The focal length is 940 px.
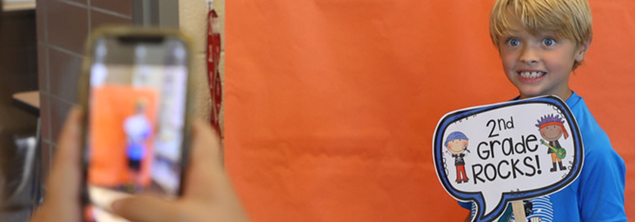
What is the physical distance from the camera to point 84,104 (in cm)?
48

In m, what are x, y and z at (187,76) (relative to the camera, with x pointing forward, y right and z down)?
(0.50, -0.07, -0.02)

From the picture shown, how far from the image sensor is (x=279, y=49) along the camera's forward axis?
139 centimetres

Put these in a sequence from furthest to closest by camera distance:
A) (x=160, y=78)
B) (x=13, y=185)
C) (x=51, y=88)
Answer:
(x=13, y=185) > (x=51, y=88) > (x=160, y=78)

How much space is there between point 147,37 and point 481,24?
94 cm

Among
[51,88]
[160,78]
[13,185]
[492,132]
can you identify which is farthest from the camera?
[13,185]

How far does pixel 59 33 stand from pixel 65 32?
1.2 inches

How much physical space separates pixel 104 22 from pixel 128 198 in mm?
1326

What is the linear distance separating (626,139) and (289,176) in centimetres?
52

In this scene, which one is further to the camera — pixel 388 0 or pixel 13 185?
pixel 13 185

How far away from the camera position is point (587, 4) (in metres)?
1.31

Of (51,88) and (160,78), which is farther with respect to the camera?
(51,88)

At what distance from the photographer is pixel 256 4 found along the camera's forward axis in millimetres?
1375

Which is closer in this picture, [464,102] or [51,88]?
[464,102]

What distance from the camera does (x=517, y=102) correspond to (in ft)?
4.07

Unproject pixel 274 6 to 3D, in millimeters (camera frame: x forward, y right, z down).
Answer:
(1374, -63, -152)

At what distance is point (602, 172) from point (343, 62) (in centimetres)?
41

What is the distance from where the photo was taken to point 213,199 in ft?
1.44

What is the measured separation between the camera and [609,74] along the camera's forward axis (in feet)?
4.70

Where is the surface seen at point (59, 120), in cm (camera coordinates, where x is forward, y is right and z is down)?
(198, -54, 2)

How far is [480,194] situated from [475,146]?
66mm

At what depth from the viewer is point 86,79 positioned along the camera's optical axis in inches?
19.5

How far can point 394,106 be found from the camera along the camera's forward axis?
1420mm
